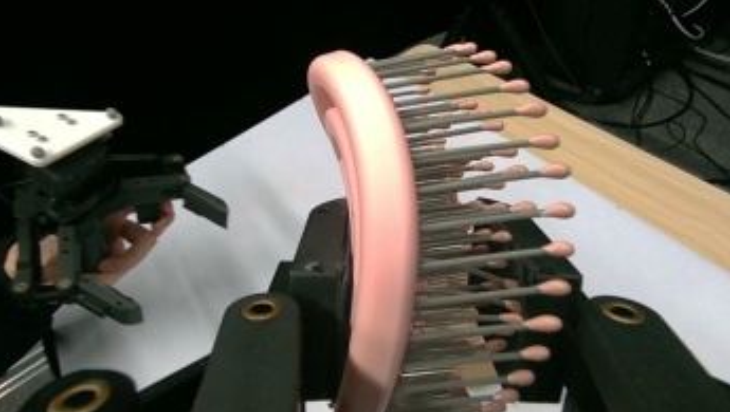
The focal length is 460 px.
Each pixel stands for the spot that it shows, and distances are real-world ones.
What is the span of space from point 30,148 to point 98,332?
0.824 feet

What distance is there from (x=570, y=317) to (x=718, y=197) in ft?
1.553

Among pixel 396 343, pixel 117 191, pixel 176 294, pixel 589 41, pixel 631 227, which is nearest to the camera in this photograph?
pixel 396 343

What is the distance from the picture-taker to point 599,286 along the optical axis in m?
0.381

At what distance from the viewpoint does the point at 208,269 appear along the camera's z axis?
0.480m

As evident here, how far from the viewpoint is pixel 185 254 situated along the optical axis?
1.640ft

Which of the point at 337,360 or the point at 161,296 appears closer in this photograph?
the point at 337,360

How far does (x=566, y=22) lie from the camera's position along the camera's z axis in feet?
4.408

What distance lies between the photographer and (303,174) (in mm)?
541

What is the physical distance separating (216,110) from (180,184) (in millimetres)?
750

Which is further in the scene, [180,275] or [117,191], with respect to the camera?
[180,275]

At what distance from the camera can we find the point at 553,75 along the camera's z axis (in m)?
1.487

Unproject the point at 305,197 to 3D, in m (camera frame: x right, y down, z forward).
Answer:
(-0.066, -0.010, 0.516)

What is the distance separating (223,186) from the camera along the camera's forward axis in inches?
21.87

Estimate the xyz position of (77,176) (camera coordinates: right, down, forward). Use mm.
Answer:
(-192, -20, 307)

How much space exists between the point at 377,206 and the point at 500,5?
1.545 m

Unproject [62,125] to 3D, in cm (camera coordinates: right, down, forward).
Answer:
(-19.4, -5.2, 29.3)

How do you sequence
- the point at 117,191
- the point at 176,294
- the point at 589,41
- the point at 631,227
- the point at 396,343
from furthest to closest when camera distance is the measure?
1. the point at 589,41
2. the point at 176,294
3. the point at 631,227
4. the point at 117,191
5. the point at 396,343

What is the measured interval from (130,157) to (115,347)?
0.669 feet

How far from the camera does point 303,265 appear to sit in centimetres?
7.6

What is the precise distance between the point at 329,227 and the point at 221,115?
1.043 metres

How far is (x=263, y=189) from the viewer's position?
1.771 ft
